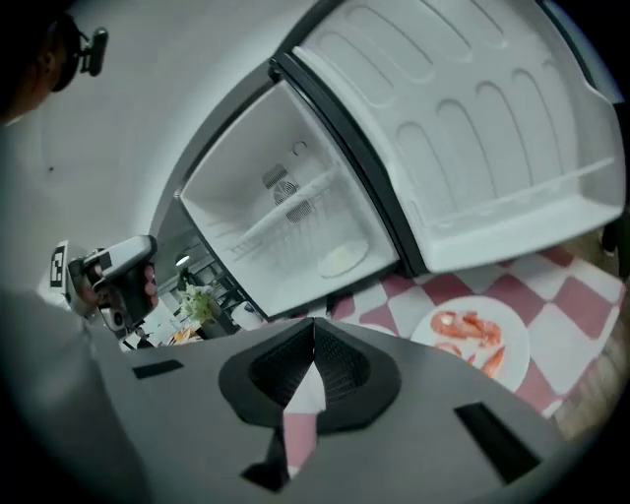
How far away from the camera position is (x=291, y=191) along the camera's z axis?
45.9cm

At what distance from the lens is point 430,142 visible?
133mm

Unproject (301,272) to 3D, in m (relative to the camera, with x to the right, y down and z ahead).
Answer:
(-0.051, 0.087, 0.524)

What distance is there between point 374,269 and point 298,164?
0.38m

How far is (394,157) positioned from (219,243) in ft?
1.42

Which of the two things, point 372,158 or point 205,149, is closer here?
point 372,158

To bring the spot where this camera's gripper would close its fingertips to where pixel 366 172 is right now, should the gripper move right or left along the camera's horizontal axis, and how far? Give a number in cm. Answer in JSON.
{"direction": "right", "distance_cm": 8.0}

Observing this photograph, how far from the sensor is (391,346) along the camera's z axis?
0.06 meters

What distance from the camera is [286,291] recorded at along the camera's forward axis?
1.470ft

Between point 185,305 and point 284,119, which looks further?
point 185,305

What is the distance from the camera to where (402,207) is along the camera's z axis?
155 millimetres

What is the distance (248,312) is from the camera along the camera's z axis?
0.46 metres

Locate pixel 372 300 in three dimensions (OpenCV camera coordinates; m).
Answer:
(0.123, 0.115, 0.303)

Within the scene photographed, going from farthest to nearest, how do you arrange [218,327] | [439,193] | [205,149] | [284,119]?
[218,327], [284,119], [205,149], [439,193]

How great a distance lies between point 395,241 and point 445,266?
9.3cm

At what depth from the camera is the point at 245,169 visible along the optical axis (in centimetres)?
40.5

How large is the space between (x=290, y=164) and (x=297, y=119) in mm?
147

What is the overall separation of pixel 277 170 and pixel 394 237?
1.349 feet

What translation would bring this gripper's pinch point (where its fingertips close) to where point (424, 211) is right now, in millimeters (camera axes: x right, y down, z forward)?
(161, -105, 74)

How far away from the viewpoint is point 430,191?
0.17 metres

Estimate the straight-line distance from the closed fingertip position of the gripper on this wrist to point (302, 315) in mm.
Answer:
334

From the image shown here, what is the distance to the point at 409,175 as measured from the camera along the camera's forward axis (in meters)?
0.17

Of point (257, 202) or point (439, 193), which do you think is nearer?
point (439, 193)

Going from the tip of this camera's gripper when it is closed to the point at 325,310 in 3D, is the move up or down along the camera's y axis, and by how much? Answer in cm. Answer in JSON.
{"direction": "down", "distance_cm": 11.0}

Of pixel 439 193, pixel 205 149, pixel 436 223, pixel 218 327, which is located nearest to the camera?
pixel 439 193

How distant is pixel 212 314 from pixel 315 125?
73.8cm

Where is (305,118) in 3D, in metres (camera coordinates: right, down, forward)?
(-0.020, -0.245, 0.230)
